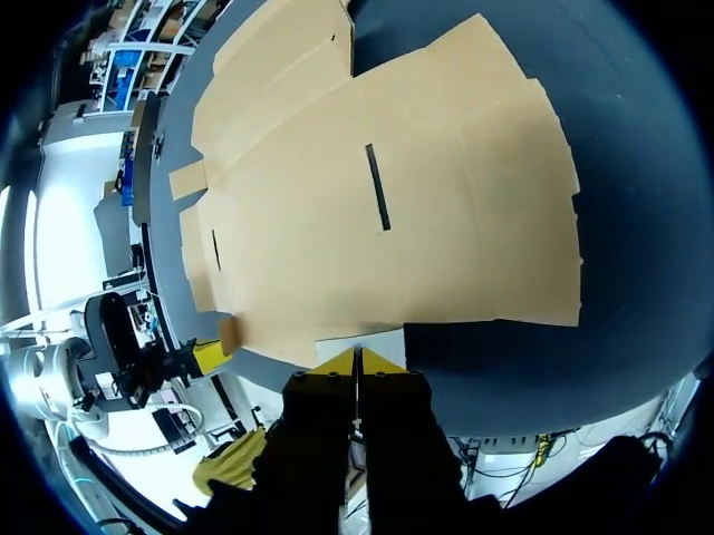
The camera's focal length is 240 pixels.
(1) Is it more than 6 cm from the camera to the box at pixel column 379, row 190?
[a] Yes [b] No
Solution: a
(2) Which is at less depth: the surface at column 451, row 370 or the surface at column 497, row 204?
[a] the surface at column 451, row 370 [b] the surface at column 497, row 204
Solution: b
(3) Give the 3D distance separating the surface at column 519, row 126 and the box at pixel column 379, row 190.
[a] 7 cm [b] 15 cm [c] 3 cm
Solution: a
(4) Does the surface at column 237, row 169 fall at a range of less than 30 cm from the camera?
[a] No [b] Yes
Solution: b
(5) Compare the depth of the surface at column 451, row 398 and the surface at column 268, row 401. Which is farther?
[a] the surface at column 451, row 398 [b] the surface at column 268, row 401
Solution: b
